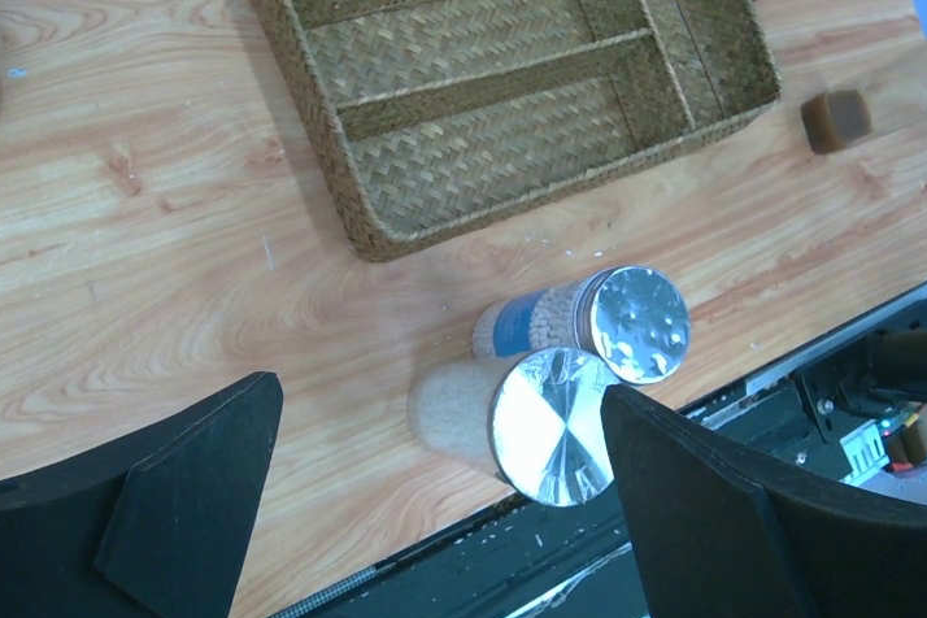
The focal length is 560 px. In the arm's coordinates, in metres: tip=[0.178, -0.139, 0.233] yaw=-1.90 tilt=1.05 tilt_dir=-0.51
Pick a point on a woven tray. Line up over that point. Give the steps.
Woven tray: pixel (482, 104)
Where the gripper would land: (337, 392)
Offset right in the image ≈ 0.093 m
Offset up in the image ≈ 0.210 m
Image right, in the arm's axes = (cos(yaw), sin(yaw)) = (cos(-1.90), sin(-1.90)) = (-0.323, -0.946)
Image up, in the arm's axes = (-sin(yaw), cos(yaw)) = (0.946, -0.323)
Move = offset right × image right + offset up × image up = 0.093 × (-0.323, -0.946) + 0.210 × (0.946, -0.323) = (0.169, -0.156) m
New position = tip + move = (0.178, -0.139) + (0.169, -0.156) = (0.347, -0.295) m
Distance to move = √(0.169² + (-0.156)²) = 0.230 m
Lined up before the move (within 0.02 m)? 0.230 ≥ 0.02, so no
